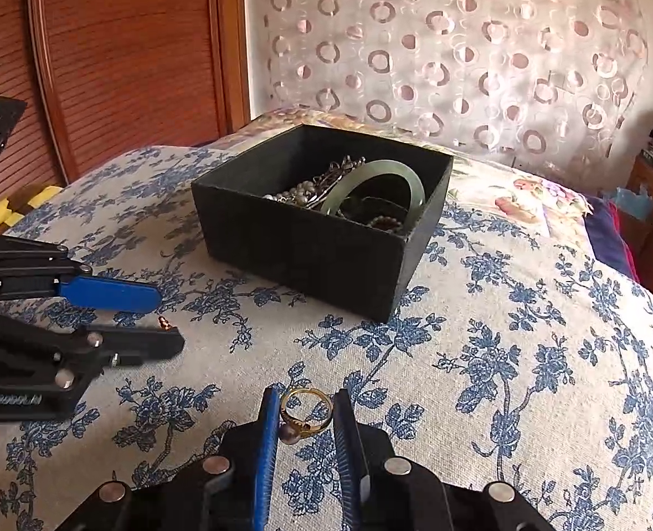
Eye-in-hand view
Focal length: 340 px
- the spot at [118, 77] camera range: 772 mm
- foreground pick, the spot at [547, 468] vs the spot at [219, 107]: the spot at [547, 468]
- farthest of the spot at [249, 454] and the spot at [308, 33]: the spot at [308, 33]
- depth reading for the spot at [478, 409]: 140 mm
